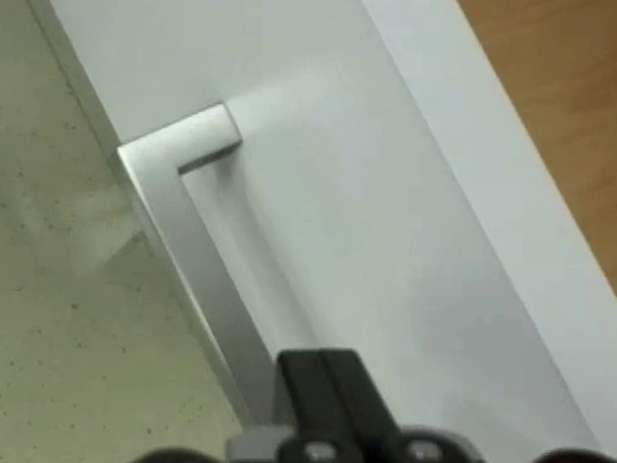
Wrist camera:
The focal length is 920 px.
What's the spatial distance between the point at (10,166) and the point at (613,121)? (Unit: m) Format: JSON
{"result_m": 0.765}

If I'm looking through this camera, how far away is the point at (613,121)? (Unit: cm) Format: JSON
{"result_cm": 37.9}

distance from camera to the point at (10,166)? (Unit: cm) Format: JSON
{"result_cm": 100.0}

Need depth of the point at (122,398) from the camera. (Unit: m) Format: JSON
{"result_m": 0.968}

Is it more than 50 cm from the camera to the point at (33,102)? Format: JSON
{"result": true}

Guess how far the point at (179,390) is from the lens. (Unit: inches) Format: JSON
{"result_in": 39.0}

